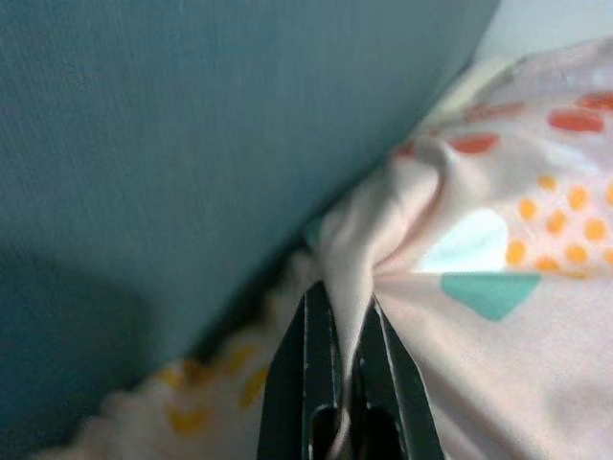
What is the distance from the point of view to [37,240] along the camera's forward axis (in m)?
0.087

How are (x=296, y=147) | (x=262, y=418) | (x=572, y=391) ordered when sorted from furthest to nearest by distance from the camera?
(x=296, y=147), (x=572, y=391), (x=262, y=418)

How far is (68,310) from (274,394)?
0.067m

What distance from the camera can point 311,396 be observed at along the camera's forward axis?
0.069 m

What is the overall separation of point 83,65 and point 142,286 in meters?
0.067

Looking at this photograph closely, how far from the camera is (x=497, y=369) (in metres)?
0.095

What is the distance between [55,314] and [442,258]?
0.347 ft

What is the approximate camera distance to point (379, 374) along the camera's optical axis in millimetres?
74

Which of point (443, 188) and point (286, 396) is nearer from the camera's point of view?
point (286, 396)

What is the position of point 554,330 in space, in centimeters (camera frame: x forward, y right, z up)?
(10.4, 6.6, -2.7)

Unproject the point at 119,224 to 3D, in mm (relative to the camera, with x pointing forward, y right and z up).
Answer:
(102, -50, 1)

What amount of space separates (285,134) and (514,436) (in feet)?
0.359

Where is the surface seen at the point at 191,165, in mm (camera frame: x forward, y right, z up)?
(112, -34, 18)

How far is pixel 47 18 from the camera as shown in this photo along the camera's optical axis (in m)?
0.067

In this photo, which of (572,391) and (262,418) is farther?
(572,391)

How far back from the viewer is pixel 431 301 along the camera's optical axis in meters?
0.105

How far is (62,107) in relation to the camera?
7.6cm

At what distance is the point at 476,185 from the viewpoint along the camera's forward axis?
124mm

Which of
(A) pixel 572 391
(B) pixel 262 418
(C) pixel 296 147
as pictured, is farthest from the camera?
(C) pixel 296 147

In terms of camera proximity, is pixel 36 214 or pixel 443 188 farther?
pixel 443 188

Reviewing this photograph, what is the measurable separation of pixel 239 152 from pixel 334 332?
69mm

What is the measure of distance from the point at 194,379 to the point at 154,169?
76 mm

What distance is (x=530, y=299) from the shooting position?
0.354ft
